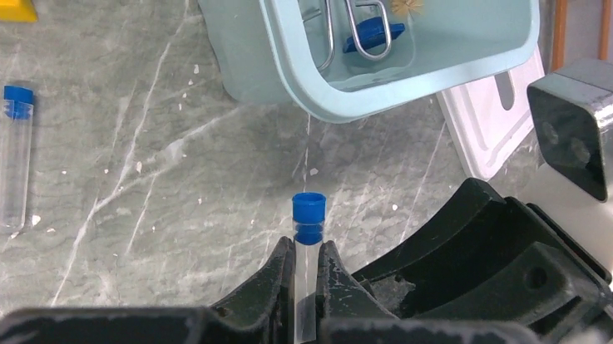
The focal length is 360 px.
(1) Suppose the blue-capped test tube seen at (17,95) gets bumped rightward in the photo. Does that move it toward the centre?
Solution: Yes
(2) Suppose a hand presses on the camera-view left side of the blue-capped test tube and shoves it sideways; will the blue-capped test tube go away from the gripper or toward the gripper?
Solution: Toward the gripper
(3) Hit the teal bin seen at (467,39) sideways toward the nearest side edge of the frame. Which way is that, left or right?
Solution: Right
